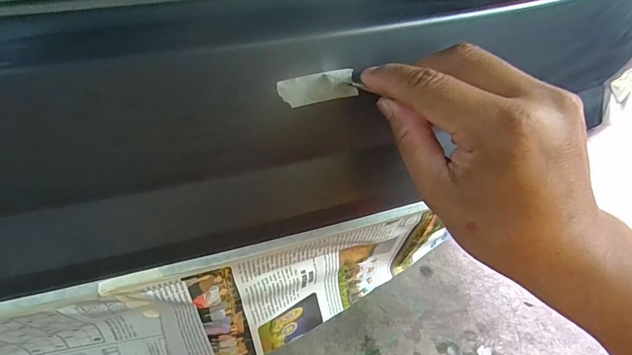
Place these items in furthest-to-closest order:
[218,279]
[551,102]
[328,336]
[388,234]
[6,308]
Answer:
[328,336] > [388,234] > [218,279] > [6,308] > [551,102]

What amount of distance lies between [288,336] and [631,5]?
40.7 centimetres

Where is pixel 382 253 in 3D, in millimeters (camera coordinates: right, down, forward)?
(69, 78, 403)

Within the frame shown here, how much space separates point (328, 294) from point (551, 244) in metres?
0.246

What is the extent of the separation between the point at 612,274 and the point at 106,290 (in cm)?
29.8

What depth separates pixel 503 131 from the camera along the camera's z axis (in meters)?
0.167

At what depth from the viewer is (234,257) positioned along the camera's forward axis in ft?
0.927

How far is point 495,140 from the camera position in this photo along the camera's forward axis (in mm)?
170

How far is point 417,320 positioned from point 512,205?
32.21 inches

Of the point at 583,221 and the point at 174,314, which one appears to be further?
the point at 174,314

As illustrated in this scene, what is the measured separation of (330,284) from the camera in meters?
0.390

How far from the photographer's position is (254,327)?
35.1 centimetres

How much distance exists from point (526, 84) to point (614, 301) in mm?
113

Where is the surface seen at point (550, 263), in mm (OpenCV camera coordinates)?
(116, 43, 192)

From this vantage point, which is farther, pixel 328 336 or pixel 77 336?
pixel 328 336

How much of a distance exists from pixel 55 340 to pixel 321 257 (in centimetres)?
23.3

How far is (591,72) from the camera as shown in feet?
1.077

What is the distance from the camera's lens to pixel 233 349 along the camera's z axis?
0.356 meters

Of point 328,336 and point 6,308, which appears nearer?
point 6,308

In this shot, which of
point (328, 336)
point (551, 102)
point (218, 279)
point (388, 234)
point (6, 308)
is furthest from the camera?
point (328, 336)

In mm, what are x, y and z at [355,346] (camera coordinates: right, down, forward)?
(89, 382, 878)

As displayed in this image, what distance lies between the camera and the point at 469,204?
0.635 feet

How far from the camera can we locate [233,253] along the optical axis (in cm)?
28.3
